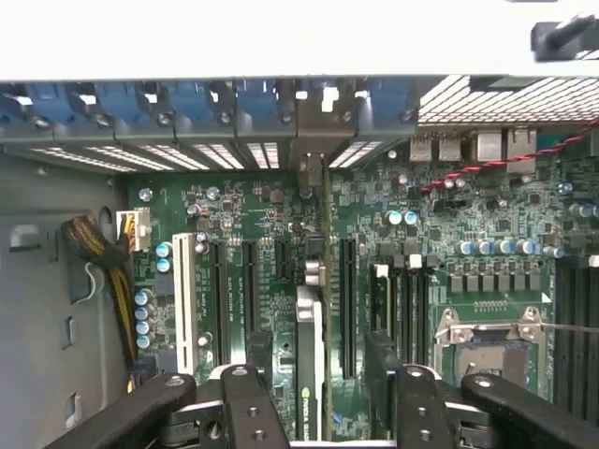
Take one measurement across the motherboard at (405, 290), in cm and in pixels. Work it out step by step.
Real size: about 26.8 cm
Endpoints: (138, 308), (554, 281)
Size in pixels = sqrt((554 - 138)^2 + (308 - 281)^2) = 417 px
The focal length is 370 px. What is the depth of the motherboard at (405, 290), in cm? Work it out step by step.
Depth = focal length * real size / size in pixels = 370 * 26.8 / 417 = 23.8 cm
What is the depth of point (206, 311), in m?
0.232
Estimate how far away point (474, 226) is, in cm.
23.7
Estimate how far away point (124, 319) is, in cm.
22.0
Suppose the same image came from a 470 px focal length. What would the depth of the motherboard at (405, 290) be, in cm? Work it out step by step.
Depth = focal length * real size / size in pixels = 470 * 26.8 / 417 = 30.2 cm
